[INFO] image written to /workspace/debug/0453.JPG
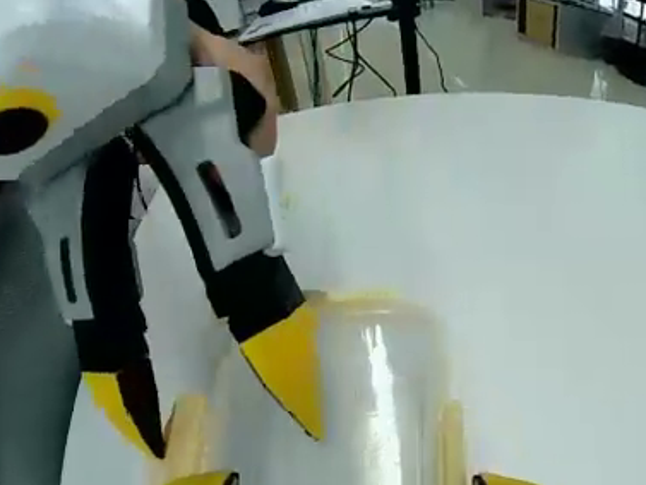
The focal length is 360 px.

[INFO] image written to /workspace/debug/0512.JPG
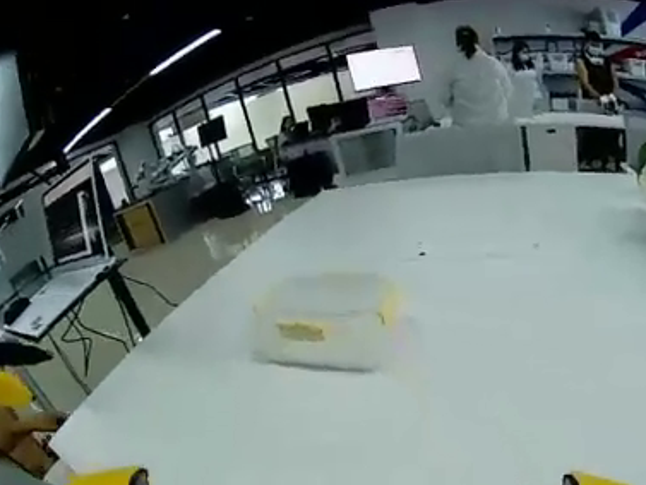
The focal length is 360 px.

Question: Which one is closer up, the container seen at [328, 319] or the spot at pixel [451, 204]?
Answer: The container seen at [328, 319]

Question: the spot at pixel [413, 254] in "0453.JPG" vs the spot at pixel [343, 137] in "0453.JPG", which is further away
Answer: The spot at pixel [343, 137] in "0453.JPG"

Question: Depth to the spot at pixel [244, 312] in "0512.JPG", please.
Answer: 63.2 centimetres

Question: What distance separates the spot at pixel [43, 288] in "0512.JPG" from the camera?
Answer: 77.7 centimetres

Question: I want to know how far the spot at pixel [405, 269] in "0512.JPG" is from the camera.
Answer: 60.9 centimetres

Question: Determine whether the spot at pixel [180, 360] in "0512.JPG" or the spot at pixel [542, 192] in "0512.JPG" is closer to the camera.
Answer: The spot at pixel [180, 360] in "0512.JPG"

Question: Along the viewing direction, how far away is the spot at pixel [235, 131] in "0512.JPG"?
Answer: 565.8 centimetres

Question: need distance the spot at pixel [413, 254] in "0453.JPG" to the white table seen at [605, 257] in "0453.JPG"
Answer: 17.9 centimetres

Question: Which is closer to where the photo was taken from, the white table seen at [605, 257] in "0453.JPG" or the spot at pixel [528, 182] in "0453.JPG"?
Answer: The white table seen at [605, 257] in "0453.JPG"

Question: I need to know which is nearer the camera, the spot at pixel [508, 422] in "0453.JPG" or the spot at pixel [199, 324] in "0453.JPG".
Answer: The spot at pixel [508, 422] in "0453.JPG"

